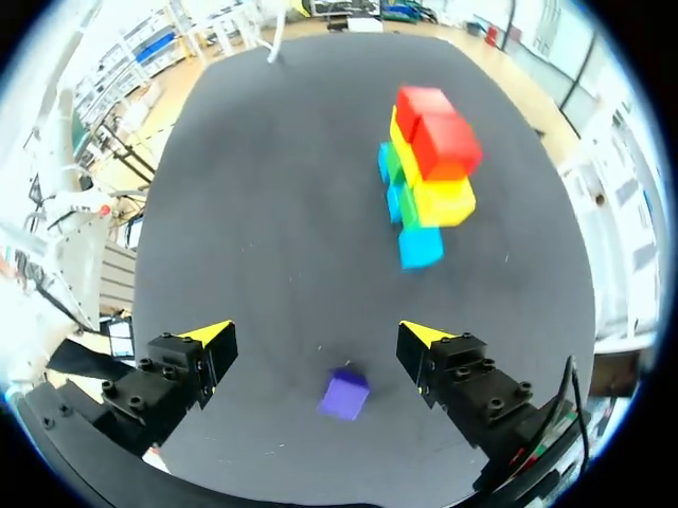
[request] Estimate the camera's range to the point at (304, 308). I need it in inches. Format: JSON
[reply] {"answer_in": 7.6}
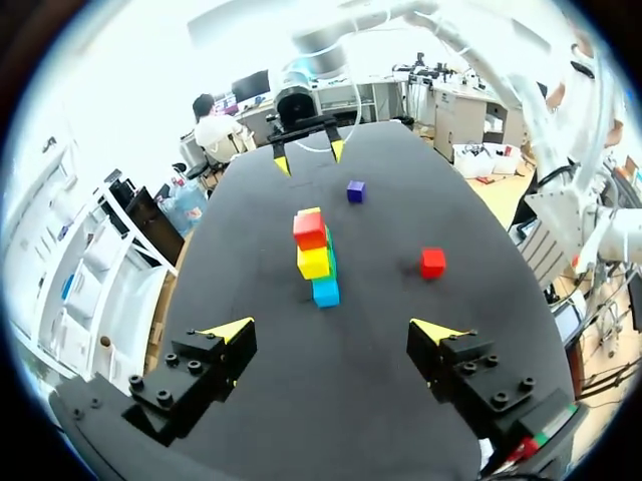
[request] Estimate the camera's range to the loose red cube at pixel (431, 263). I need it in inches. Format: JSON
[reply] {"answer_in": 10.4}
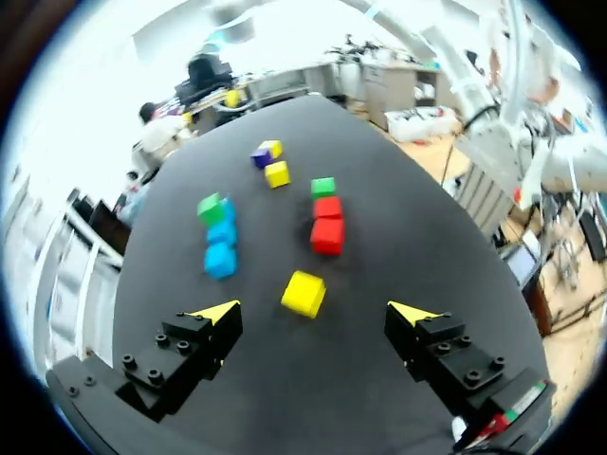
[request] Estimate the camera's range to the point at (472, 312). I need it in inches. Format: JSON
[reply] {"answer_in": 6.1}
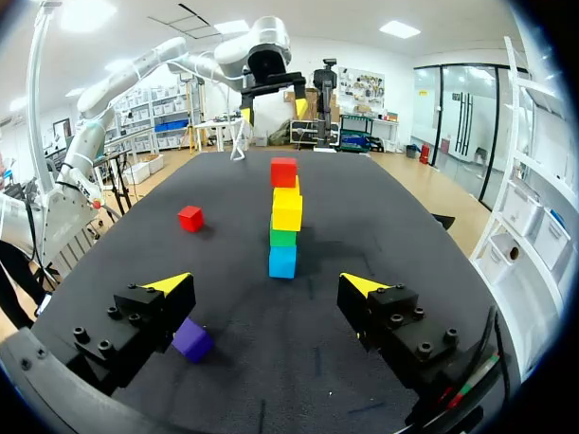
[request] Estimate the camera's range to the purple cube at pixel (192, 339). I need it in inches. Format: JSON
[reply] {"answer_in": 5.1}
